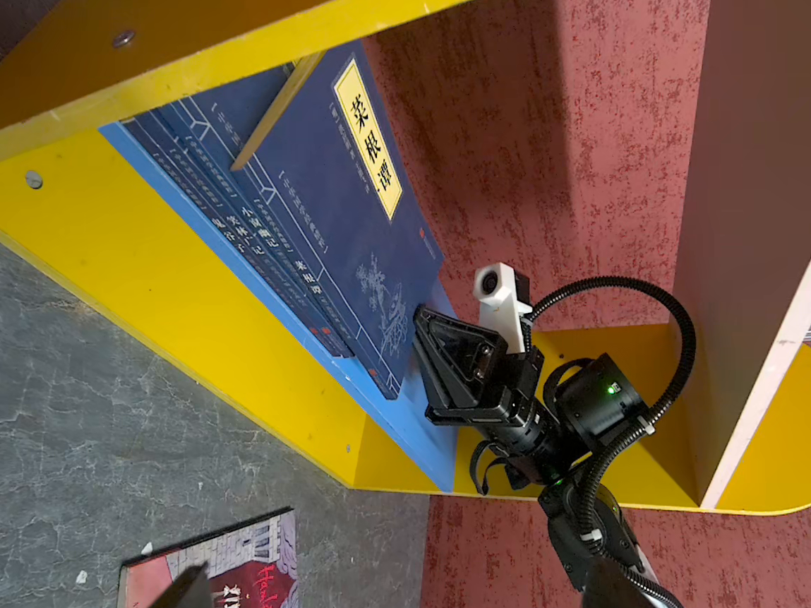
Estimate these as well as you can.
Q: Would taping a card over the left half of the image leave the book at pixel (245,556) mostly uncovered?
A: no
Q: From the camera's point of view, which way should the gripper move to get away from the book, right or left?
A: right
